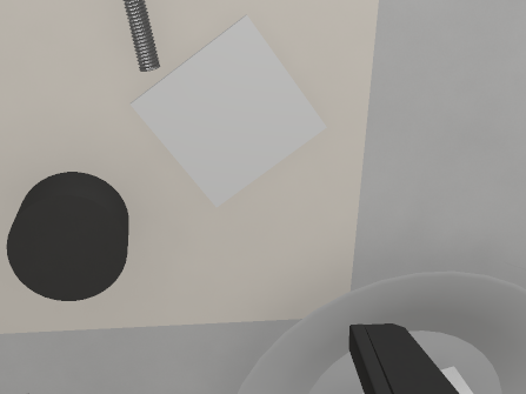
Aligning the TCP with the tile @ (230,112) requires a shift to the right.
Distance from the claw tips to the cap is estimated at 213 millimeters.
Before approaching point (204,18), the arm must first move 8 millimeters right and 15 millimeters up.
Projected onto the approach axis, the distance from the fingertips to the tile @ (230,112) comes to 225 millimeters.
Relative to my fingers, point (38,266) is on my left.
